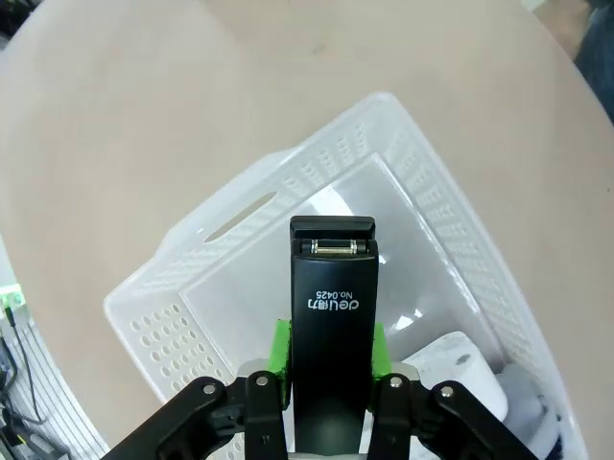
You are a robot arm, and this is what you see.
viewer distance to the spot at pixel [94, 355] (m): 0.313
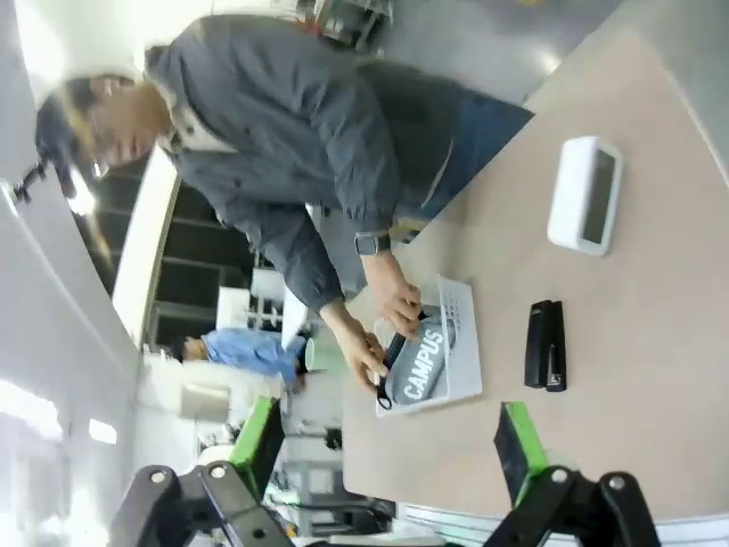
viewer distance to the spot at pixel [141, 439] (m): 4.522
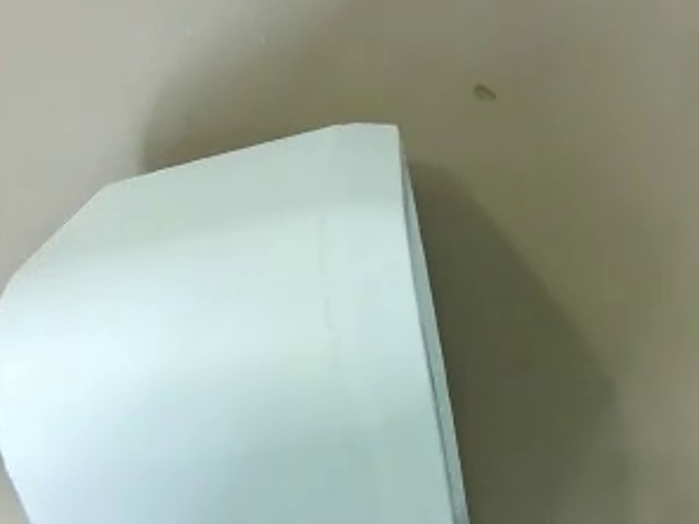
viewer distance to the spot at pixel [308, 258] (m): 0.084
